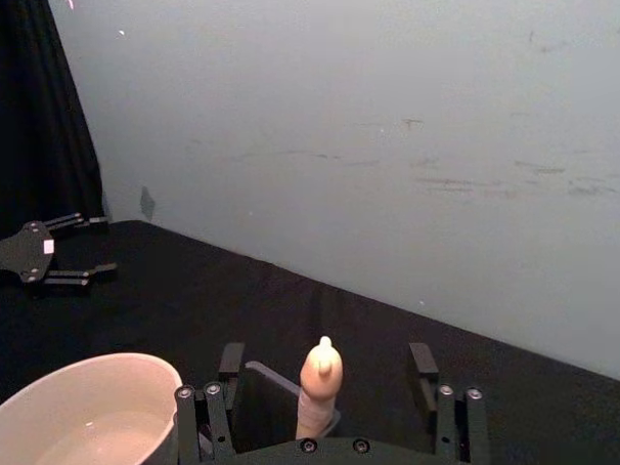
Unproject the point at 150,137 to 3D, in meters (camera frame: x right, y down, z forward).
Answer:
(-0.299, -0.178, 0.751)

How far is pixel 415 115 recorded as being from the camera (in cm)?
40.6

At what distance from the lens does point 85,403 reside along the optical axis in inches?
12.19

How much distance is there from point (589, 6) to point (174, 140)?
0.60m

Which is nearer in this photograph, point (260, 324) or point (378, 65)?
point (378, 65)

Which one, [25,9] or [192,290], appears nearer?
[192,290]

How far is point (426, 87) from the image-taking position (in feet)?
1.28

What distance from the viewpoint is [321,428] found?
173 mm

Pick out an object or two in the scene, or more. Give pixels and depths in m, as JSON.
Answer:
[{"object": "cup", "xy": [85, 424], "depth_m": 0.308}, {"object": "handle", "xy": [320, 387], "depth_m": 0.160}]

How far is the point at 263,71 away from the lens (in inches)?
20.40

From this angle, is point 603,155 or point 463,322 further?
point 463,322

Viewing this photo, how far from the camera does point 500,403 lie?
35.0 cm

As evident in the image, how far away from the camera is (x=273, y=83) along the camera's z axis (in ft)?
1.69

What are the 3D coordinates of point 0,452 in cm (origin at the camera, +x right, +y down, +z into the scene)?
(-20.3, 14.4, 26.2)

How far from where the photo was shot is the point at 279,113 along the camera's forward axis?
52.4cm

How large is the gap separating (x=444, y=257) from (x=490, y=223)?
65 millimetres

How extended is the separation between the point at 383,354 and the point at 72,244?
65.7cm
